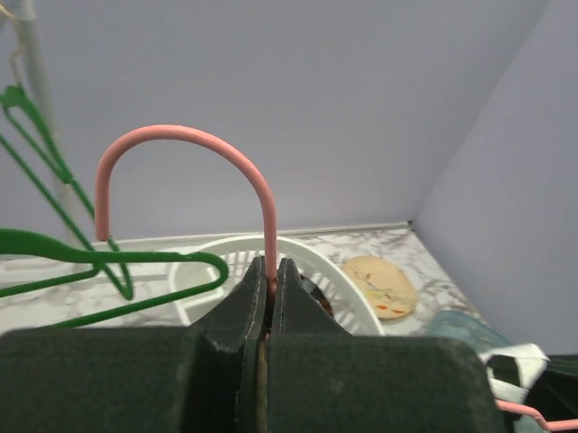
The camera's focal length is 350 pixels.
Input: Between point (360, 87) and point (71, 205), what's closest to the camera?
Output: point (71, 205)
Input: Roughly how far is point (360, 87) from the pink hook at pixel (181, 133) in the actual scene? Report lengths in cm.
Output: approximately 76.3 centimeters
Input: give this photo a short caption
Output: clothes hangers above a marble counter
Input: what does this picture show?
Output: a dark gripper is in front of a pink hanger hook, with green hangers on the left and a white basket and a round beige item on a marble-look surface behind.
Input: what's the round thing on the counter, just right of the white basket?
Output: a beige plate or board
